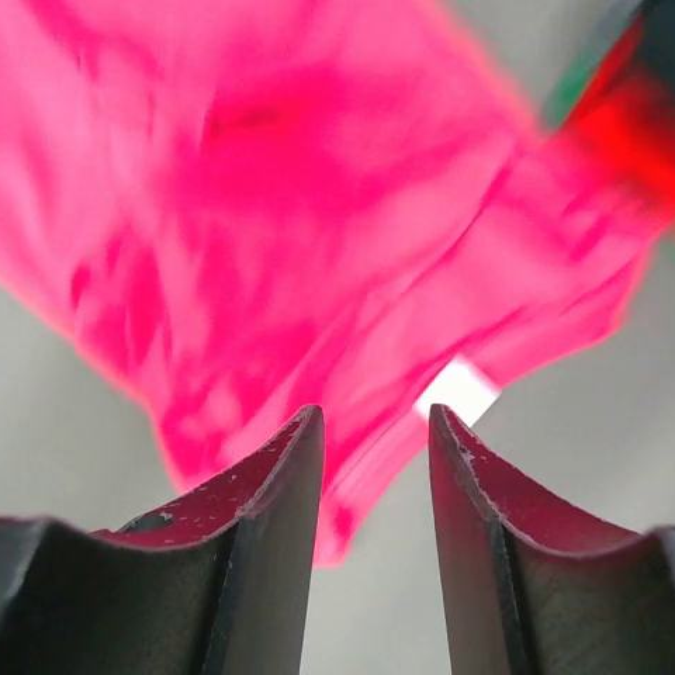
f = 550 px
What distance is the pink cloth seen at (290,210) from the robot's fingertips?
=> Around 14.6 centimeters, I'd say.
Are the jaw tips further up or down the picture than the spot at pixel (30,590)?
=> The jaw tips are further up in the picture.
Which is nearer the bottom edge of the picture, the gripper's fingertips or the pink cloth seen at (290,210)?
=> The gripper's fingertips are nearer the bottom of the picture than the pink cloth seen at (290,210).
